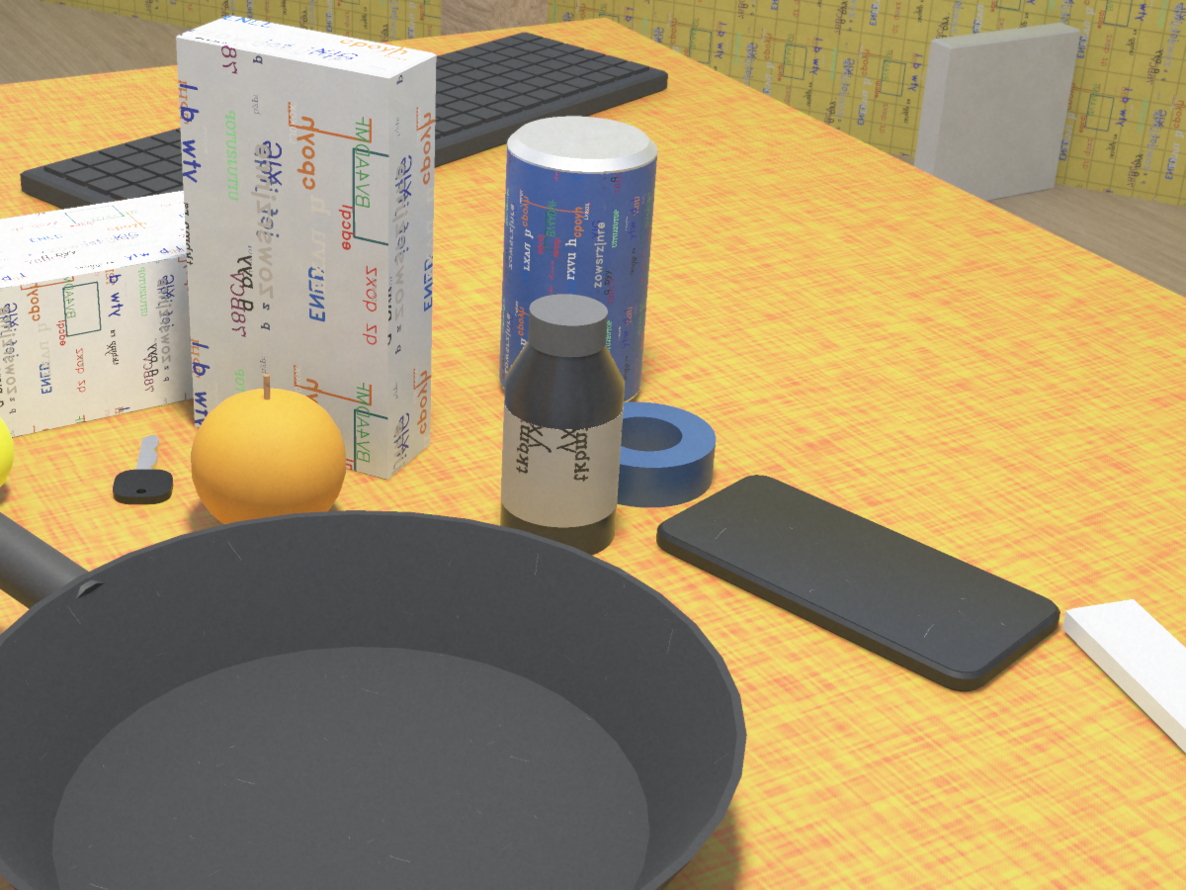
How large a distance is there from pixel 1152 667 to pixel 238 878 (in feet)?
1.088

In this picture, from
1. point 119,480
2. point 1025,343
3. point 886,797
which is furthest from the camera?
point 1025,343

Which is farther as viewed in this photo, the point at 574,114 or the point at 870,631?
the point at 574,114

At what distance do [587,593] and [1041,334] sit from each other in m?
0.401

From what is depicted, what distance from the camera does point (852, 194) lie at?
1.150m

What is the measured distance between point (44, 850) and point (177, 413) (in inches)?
12.06

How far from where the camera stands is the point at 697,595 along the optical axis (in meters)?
0.738

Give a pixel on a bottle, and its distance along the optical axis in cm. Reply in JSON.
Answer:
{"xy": [563, 426], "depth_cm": 72.9}

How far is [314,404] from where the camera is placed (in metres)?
0.752

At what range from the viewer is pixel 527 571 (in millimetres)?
681

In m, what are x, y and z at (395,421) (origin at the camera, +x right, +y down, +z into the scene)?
(-0.082, -0.010, 0.799)

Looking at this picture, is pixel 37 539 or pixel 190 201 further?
pixel 190 201

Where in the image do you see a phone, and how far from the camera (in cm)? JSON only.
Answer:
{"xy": [862, 580], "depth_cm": 73.9}

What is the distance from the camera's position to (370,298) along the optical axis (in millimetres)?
770

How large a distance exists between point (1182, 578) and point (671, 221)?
419 mm

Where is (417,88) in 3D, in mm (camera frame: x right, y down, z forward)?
(-68, -139, 748)

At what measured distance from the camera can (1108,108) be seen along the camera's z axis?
3.442m

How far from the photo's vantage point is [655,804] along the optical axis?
611 millimetres

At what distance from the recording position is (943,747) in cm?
66.0
